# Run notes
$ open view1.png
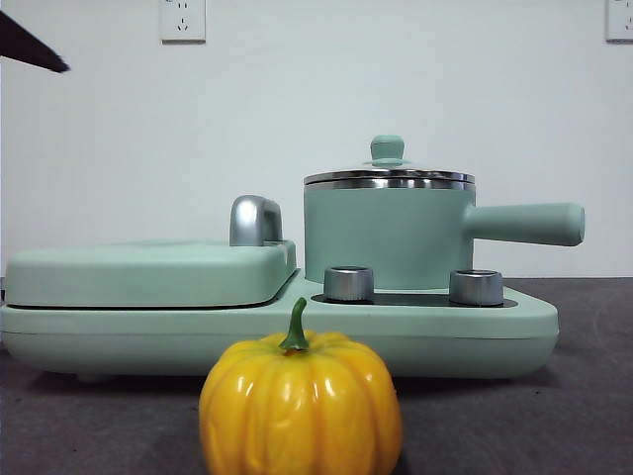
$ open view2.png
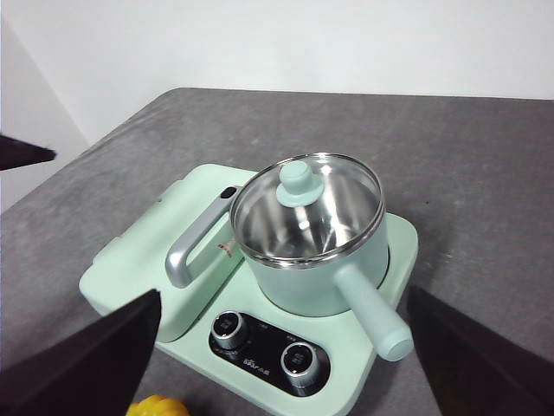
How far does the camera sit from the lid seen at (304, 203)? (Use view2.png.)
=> 36.4 cm
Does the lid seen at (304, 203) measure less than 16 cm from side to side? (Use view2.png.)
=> yep
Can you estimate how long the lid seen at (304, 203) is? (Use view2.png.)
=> 15.1 cm
